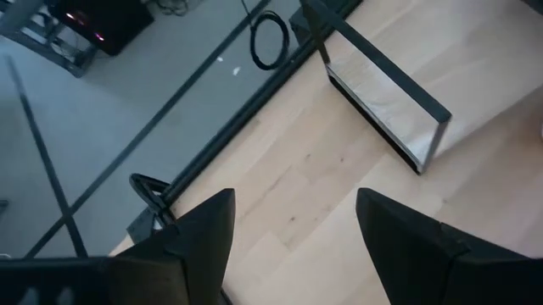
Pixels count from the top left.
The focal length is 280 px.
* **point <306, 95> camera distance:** 45.8 centimeters
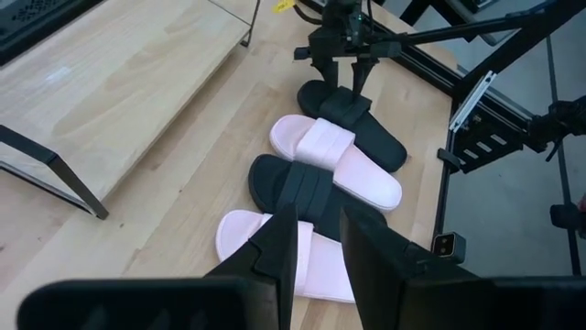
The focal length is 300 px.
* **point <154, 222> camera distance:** 39.5 centimeters
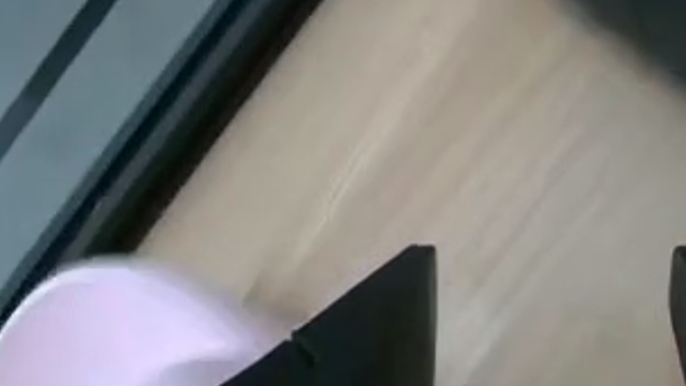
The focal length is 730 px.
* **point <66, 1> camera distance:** 165.0 centimeters
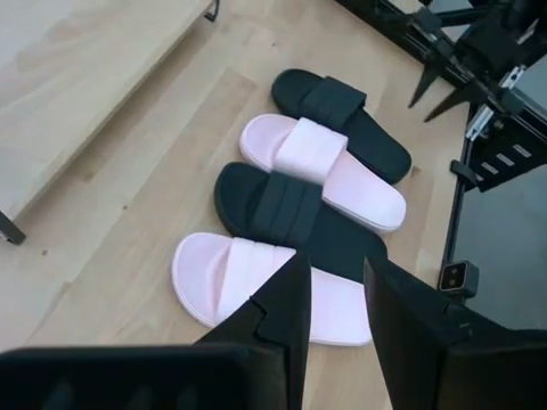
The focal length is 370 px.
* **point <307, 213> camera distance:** 42.8 centimeters
